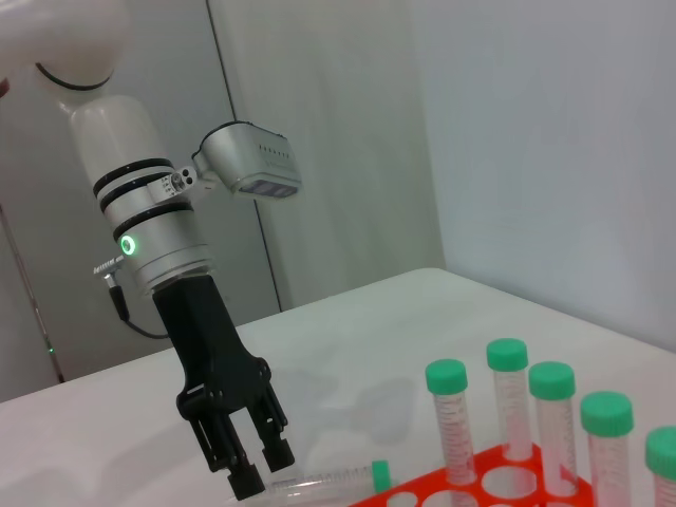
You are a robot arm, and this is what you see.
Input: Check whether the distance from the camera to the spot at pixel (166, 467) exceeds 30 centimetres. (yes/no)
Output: yes
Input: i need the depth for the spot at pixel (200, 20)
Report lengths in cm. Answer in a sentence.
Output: Relative to the camera, the spot at pixel (200, 20) sits at a depth of 188.0 centimetres.
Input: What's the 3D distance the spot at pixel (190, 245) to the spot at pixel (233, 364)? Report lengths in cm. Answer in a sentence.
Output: In the real scene, the spot at pixel (190, 245) and the spot at pixel (233, 364) are separated by 8.5 centimetres, point to point.
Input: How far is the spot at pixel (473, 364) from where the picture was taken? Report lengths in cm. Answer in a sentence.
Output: The spot at pixel (473, 364) is at a depth of 64.5 centimetres.
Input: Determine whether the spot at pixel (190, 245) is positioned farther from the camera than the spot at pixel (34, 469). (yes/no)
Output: no
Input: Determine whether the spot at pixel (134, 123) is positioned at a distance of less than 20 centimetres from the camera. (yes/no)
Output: no
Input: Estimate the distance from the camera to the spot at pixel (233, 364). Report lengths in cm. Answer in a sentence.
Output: Measured from the camera, the spot at pixel (233, 364) is 42.8 centimetres away.
